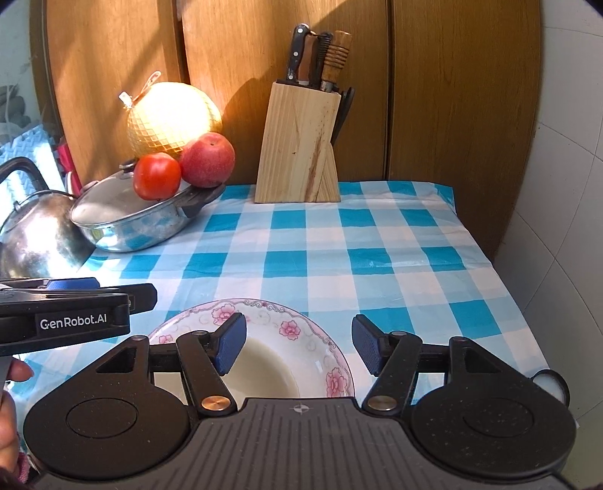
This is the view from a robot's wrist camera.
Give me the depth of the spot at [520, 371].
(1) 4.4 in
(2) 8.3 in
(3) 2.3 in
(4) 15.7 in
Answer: (2) 8.3 in
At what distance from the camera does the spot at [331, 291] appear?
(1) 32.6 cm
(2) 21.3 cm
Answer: (1) 32.6 cm
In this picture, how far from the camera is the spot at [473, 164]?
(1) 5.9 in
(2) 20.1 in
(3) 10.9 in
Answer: (2) 20.1 in
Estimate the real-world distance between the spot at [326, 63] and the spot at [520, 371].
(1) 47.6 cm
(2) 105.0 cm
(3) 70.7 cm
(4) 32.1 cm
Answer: (1) 47.6 cm
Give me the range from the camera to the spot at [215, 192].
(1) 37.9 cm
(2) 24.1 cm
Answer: (1) 37.9 cm
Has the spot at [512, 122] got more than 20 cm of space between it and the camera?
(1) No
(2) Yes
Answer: (2) Yes
